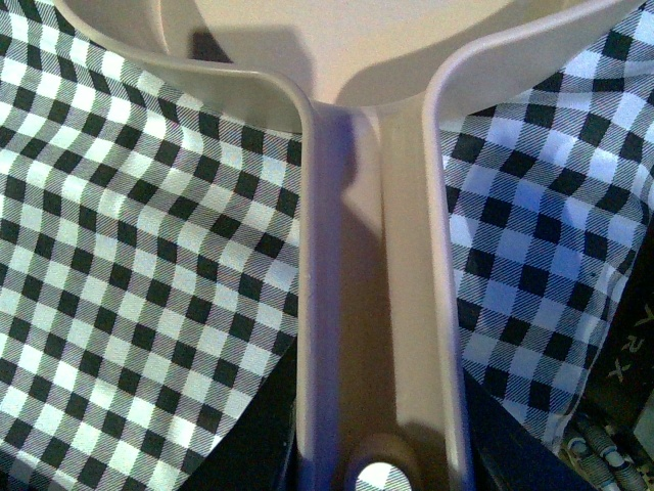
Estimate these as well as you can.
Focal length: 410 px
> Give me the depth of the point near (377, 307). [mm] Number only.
90
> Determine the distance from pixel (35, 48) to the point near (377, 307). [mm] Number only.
210
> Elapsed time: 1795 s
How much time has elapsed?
1795 s
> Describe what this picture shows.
A pale pinkish-beige plastic object like a dustpan, with a long grooved handle, is seen close up above a black and white checked cloth.
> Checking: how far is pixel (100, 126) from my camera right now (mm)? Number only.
186
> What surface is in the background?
A black and white checked cloth
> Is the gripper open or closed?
Partly open, around the handle
